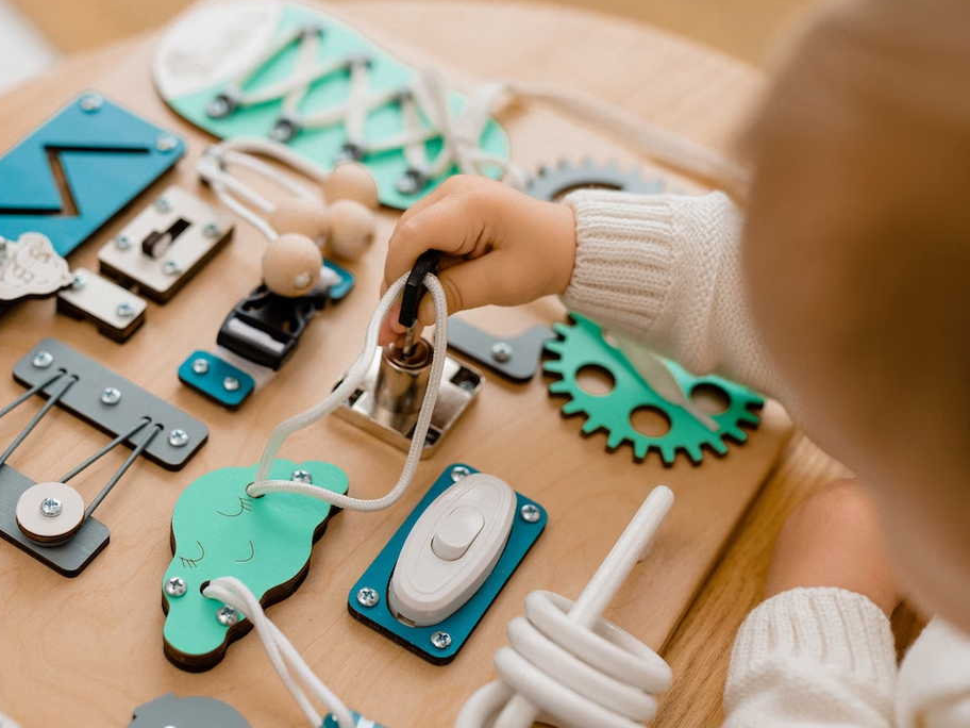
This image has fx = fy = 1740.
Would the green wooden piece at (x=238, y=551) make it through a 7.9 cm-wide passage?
Yes
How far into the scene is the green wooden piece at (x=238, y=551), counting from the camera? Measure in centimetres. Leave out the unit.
55.6
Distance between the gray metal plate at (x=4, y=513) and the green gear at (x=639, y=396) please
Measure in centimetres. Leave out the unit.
22.7
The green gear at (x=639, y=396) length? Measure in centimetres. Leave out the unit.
7.7
